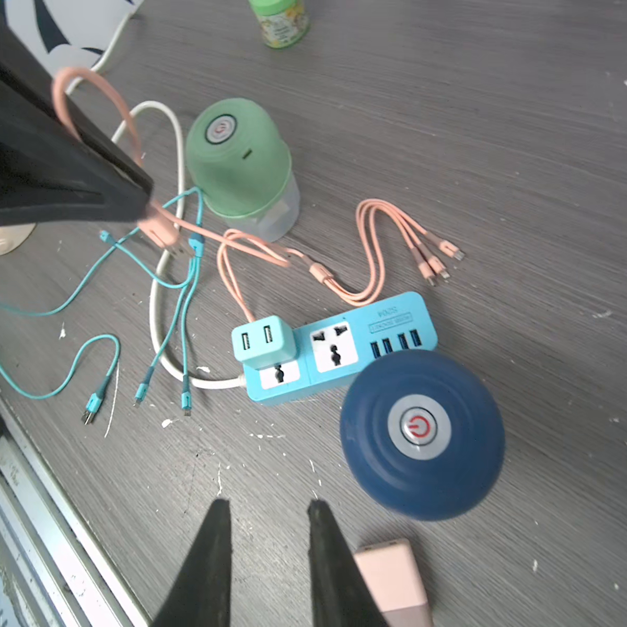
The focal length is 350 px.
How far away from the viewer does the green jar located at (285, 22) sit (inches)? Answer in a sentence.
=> Along the camera's viewing axis, the green jar located at (285, 22) is 17.1 inches out.
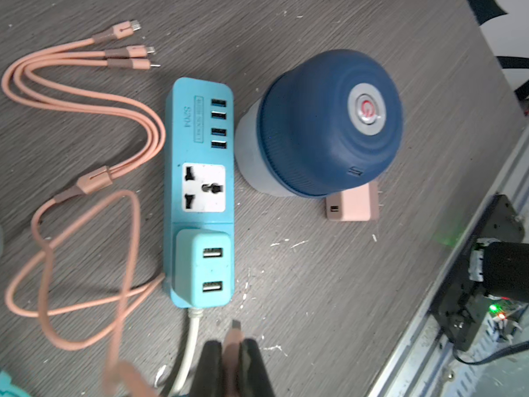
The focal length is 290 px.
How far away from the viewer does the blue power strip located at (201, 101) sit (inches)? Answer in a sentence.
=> Along the camera's viewing axis, the blue power strip located at (201, 101) is 8.6 inches out.
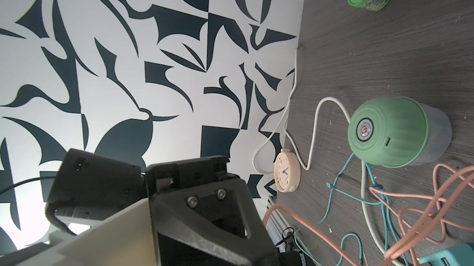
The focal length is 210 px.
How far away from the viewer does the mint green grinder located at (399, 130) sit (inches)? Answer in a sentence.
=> Along the camera's viewing axis, the mint green grinder located at (399, 130) is 9.4 inches out.
